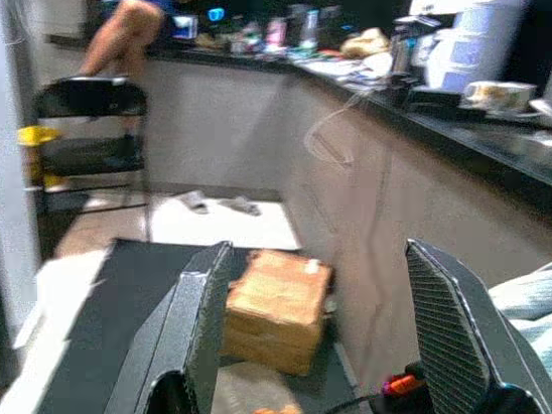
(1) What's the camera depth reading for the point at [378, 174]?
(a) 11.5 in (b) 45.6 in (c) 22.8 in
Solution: b
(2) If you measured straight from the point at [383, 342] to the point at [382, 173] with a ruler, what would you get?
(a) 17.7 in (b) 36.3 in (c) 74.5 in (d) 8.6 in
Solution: a
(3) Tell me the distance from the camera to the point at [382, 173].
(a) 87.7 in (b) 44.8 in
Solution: b
